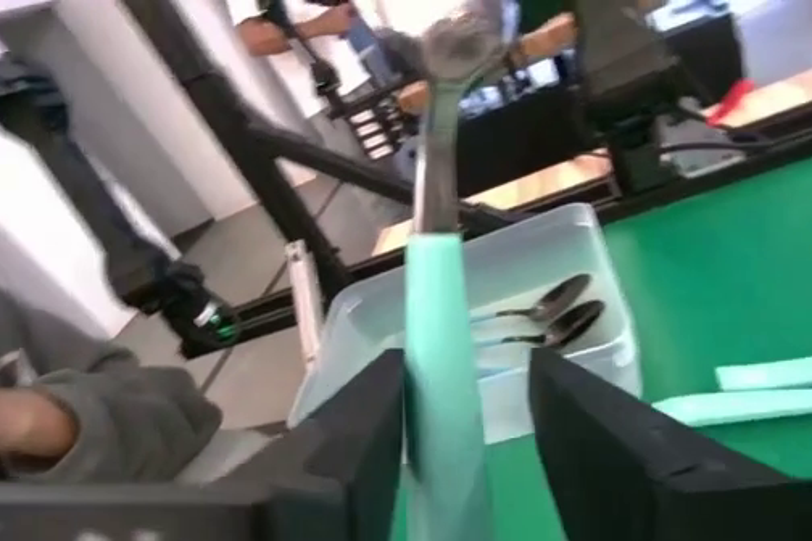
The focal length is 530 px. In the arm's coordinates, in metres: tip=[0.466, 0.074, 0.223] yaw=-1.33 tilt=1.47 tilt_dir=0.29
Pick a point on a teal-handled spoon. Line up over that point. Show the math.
Teal-handled spoon: at (440, 322)
Where the gripper would land: (479, 373)
Error right in the picture ≈ -0.001 m
Error up in the picture ≈ -0.004 m
Picture right, in the arm's axes = (cos(yaw), sin(yaw)) = (cos(-1.33), sin(-1.33)) = (0.238, -0.971)
Picture up, in the arm's axes = (-sin(yaw), cos(yaw)) = (0.971, 0.238)
Move = error right × picture right + error up × picture up = -0.001 × (0.238, -0.971) + (-0.004) × (0.971, 0.238) = (-0.004, 0.000) m
Target = tip + move = (0.466, 0.074) + (-0.004, 0.000) = (0.462, 0.074) m
Length of the move = √((-0.004)² + 0.000²) = 0.004 m
Already lined up (within 0.02 m)? 0.004 < 0.02, so yes
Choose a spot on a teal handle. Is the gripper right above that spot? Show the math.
Teal handle: at (445, 467)
Where the gripper would land: (479, 373)
Error right in the picture ≈ -0.008 m
Error up in the picture ≈ -0.022 m
Picture right, in the arm's axes = (cos(yaw), sin(yaw)) = (cos(-1.33), sin(-1.33)) = (0.238, -0.971)
Picture up, in the arm's axes = (-sin(yaw), cos(yaw)) = (0.971, 0.238)
Move = error right × picture right + error up × picture up = -0.008 × (0.238, -0.971) + (-0.022) × (0.971, 0.238) = (-0.023, 0.003) m
Target = tip + move = (0.466, 0.074) + (-0.023, 0.003) = (0.443, 0.077) m
Length of the move = √((-0.023)² + 0.003²) = 0.023 m
Lined up (within 0.02 m)? 0.023 ≥ 0.02, so no
